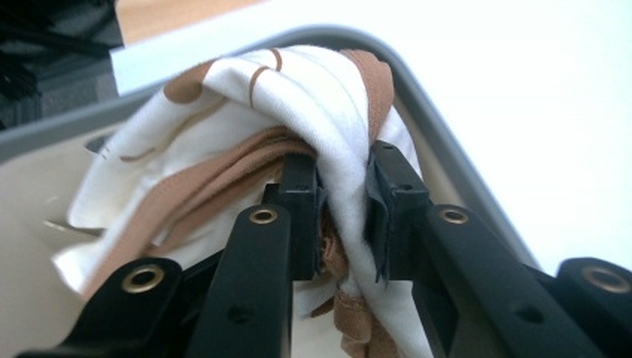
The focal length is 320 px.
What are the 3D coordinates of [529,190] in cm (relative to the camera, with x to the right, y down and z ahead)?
(13.2, 0.7, 19.8)

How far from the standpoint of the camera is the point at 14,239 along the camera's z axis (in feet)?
0.485

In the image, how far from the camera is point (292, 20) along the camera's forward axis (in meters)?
0.254

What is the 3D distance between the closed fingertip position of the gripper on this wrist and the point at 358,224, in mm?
20

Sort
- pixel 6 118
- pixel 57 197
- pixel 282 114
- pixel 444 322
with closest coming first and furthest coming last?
pixel 444 322 → pixel 282 114 → pixel 57 197 → pixel 6 118

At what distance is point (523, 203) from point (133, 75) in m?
0.285

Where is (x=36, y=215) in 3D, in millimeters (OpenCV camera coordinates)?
(-134, 17, 154)

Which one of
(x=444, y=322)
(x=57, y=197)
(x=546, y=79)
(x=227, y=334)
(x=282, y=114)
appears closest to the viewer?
(x=227, y=334)

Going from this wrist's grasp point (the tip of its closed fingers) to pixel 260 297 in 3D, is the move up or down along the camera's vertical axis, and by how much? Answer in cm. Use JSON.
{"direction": "down", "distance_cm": 1.8}

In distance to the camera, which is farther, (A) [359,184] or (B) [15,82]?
(B) [15,82]

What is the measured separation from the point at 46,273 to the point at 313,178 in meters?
0.162

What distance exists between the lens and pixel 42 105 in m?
1.123

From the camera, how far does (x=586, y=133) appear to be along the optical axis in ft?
0.688

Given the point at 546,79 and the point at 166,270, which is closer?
the point at 166,270

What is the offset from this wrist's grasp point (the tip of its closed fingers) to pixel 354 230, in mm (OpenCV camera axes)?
(1, 13, -16)

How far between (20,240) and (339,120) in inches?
6.36

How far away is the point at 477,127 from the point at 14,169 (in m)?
0.250

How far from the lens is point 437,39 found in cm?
24.1

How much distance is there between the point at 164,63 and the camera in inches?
9.63

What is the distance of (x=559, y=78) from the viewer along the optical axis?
0.225 metres

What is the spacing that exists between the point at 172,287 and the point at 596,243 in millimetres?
228

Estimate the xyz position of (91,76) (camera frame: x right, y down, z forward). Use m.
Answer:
(-0.802, -0.366, 1.146)

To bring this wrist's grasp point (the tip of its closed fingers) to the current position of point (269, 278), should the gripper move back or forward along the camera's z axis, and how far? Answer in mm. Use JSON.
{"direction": "back", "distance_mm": 54}

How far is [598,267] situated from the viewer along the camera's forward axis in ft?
0.206

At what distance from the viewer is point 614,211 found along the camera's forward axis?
0.628 ft

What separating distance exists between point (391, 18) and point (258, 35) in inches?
4.09

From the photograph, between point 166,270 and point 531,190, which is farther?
point 531,190
